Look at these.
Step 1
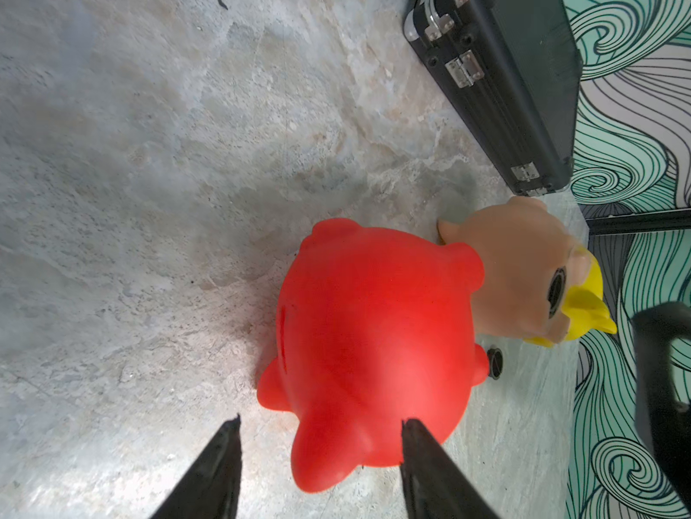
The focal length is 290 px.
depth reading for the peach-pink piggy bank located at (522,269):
24.6 cm
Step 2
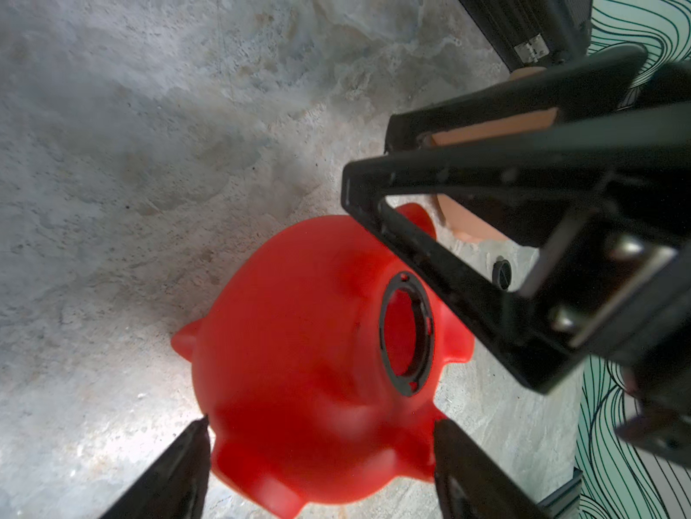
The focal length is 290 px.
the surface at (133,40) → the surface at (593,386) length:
84.7 cm
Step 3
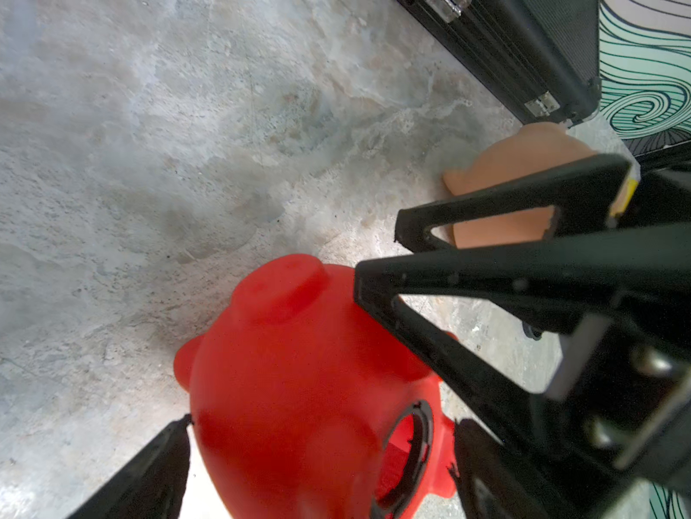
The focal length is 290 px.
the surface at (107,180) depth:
13.8 cm
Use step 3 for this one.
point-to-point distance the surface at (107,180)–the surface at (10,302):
6.6 cm
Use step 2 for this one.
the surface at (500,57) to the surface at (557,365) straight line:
39.0 cm
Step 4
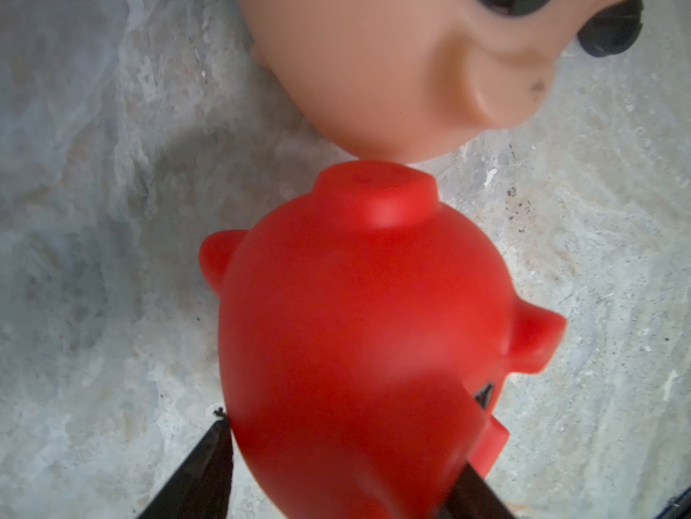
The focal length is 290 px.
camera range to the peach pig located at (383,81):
8.8 cm
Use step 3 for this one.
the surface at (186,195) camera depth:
15.9 cm
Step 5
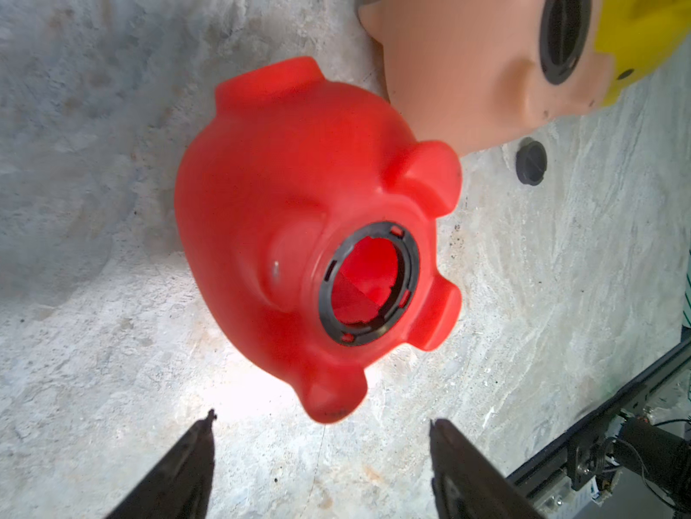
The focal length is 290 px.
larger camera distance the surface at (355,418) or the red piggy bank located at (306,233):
The surface at (355,418)
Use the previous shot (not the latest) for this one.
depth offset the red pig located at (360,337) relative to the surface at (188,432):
-8.4 cm
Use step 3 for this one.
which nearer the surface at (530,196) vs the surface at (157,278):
The surface at (530,196)
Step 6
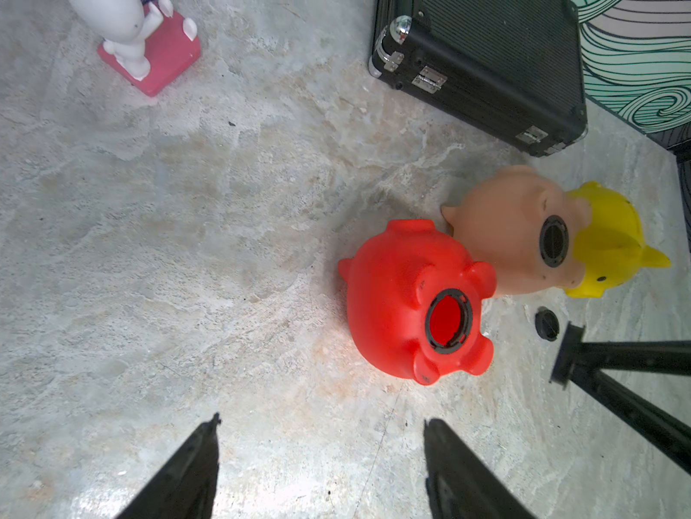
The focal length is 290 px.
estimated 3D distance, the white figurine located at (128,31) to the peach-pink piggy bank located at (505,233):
32.5 cm
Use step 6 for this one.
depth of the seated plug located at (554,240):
28.3 cm
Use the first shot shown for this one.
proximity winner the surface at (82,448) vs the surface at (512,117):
The surface at (82,448)
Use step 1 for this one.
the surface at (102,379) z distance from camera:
12.8 cm
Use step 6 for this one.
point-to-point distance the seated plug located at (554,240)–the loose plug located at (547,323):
17.0 cm
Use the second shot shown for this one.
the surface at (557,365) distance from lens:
7.5 cm
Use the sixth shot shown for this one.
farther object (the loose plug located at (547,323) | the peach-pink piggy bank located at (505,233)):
The loose plug
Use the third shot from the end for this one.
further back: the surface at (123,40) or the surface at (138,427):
The surface at (138,427)
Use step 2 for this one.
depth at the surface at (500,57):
35.6 cm
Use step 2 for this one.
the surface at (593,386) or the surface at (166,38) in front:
The surface at (166,38)
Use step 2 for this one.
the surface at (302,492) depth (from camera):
8.5 cm
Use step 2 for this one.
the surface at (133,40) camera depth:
13.2 cm
